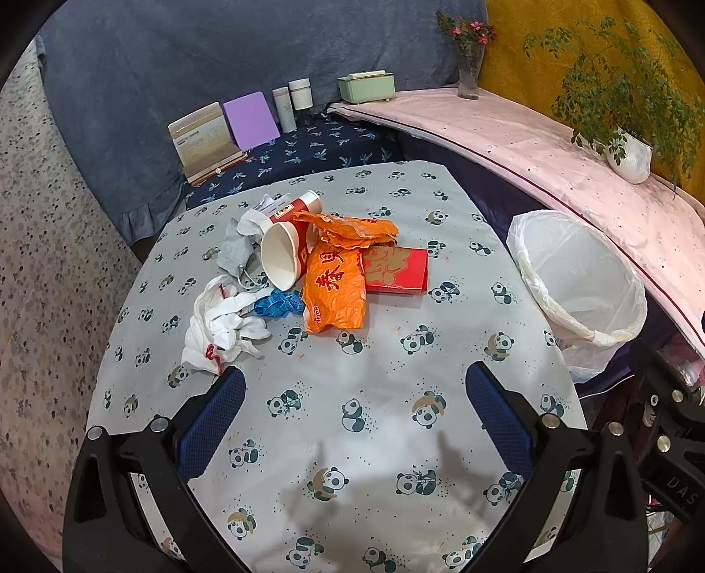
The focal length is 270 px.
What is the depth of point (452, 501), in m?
0.166
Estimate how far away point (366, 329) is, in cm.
29.4
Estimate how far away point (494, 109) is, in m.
0.760
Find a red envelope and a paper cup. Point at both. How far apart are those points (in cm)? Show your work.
Red envelope: pixel (396, 269), depth ≈ 29.2 cm
Paper cup: pixel (282, 260), depth ≈ 31.5 cm
Offset across the image ≈ 13.2 cm
Depth offset = 31.5 - 29.2 = 2.3 cm
Total distance = √(offset across the image² + depth offset²) = √(13.2² + 2.3²) = 13.4 cm
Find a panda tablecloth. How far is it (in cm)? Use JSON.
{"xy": [352, 440], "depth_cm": 21.7}
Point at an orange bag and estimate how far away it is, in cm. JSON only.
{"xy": [336, 290], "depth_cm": 28.3}
